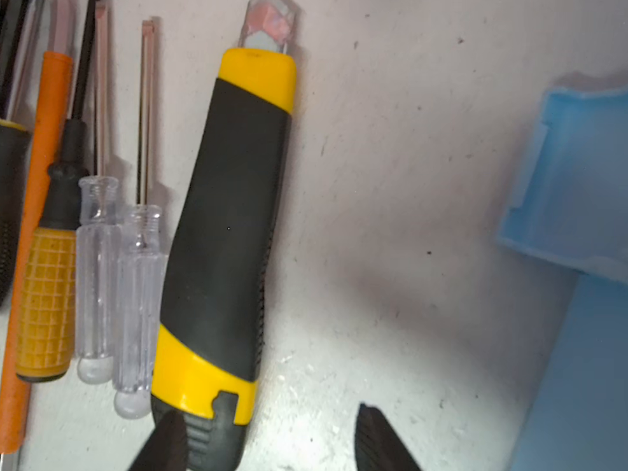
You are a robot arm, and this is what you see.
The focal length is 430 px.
Counting only the direction the gripper points, the handle at x=209, y=340 is ahead of the jaw tips by 5 cm.
I need to move sideways to line up with the handle at x=209, y=340, and the move is 2 cm left.
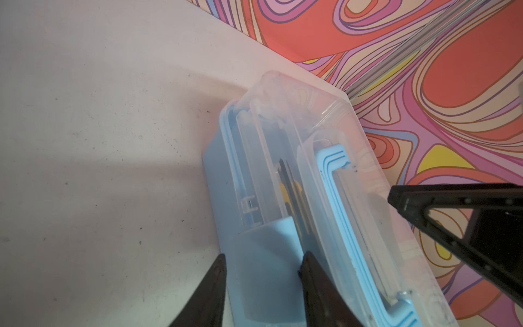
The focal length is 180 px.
Counting only the direction the gripper points, the tool kit box at x=298, y=185 is ahead of the jaw tips by 5 cm.
